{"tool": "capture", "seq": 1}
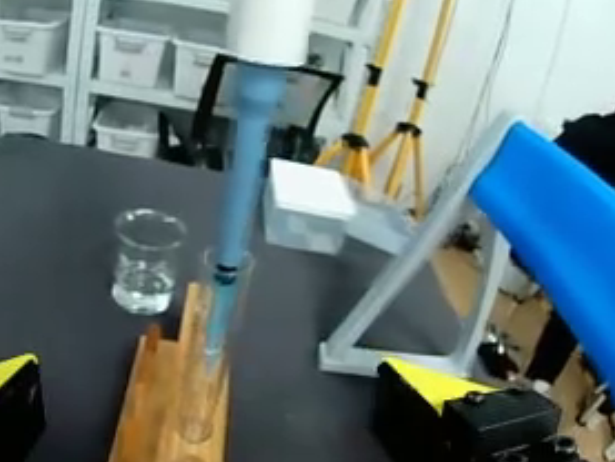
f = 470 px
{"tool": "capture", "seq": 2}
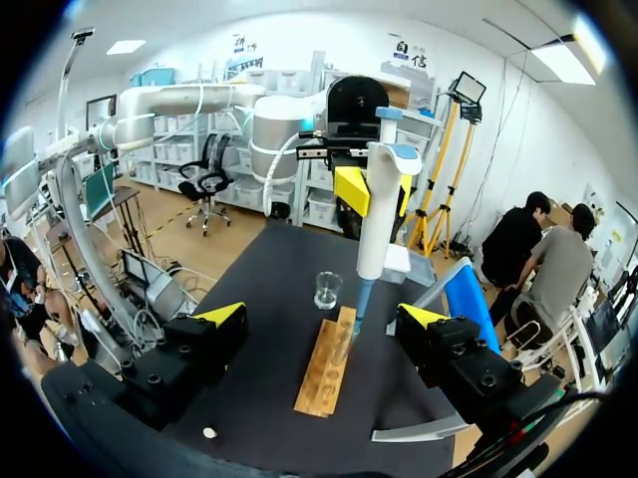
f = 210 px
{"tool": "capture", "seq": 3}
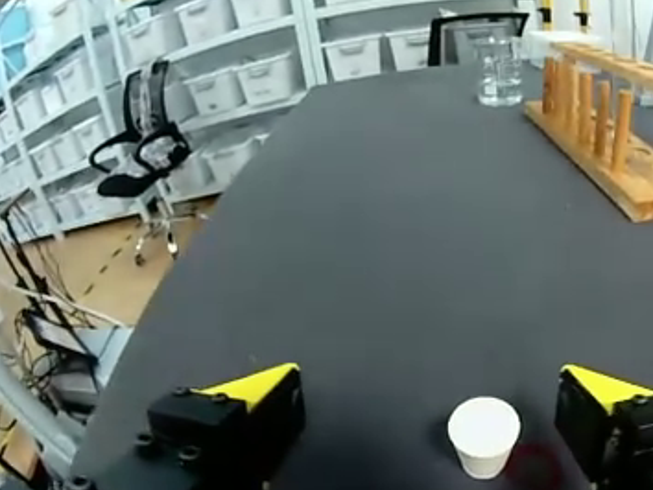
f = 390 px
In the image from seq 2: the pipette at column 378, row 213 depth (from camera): 5.9 inches
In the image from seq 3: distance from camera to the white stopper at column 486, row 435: 3.8 inches
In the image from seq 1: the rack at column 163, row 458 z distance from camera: 8.7 inches
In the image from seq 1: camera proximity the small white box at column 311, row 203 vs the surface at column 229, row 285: The surface at column 229, row 285
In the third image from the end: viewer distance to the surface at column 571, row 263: 9.1 inches
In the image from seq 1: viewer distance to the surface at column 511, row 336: 78.2 inches
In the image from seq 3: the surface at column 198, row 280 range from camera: 10.4 inches
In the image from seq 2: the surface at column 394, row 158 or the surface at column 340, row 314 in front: The surface at column 394, row 158
